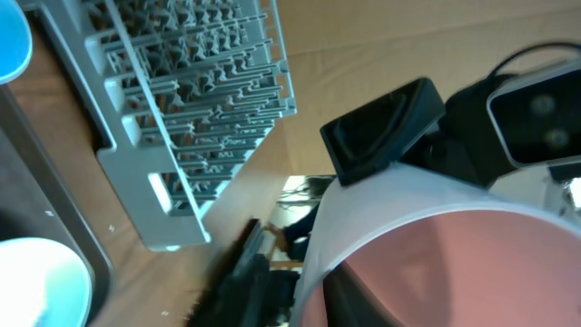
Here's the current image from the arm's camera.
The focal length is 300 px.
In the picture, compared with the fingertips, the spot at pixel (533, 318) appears lower.
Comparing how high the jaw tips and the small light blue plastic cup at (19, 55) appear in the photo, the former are lower.
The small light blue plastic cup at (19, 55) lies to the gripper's left.
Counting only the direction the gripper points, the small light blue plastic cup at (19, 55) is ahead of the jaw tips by 14.5 centimetres.
